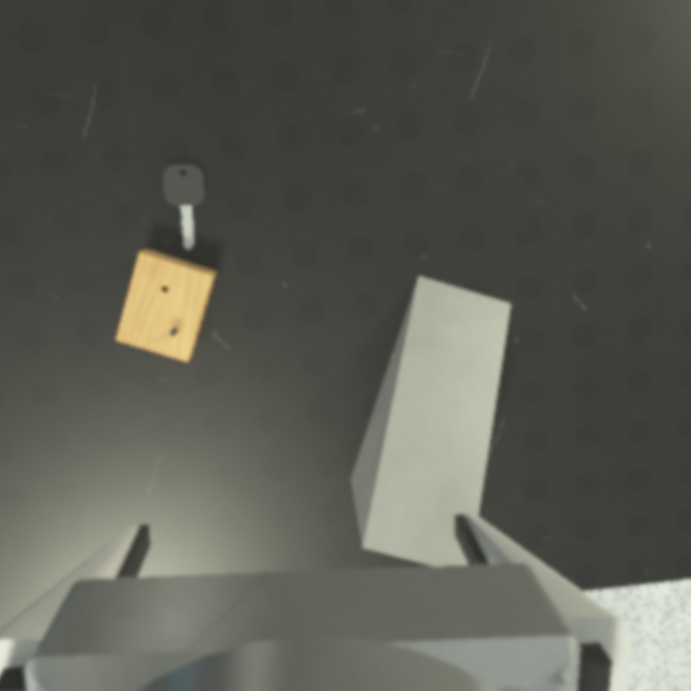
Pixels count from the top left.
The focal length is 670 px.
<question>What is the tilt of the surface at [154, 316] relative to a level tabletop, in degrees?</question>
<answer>0</answer>
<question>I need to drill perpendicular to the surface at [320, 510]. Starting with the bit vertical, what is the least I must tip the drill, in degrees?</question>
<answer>0</answer>
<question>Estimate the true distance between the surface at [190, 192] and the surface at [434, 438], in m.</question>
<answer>0.22</answer>
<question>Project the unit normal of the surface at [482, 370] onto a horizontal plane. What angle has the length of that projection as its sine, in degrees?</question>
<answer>32</answer>
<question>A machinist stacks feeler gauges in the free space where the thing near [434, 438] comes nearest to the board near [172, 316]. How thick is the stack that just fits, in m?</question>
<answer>0.13</answer>
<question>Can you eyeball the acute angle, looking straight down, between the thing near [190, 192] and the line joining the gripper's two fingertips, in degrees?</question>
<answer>90</answer>
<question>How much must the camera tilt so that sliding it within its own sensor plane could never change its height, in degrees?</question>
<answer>14</answer>
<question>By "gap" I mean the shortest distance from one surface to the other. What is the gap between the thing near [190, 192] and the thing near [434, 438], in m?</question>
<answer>0.15</answer>
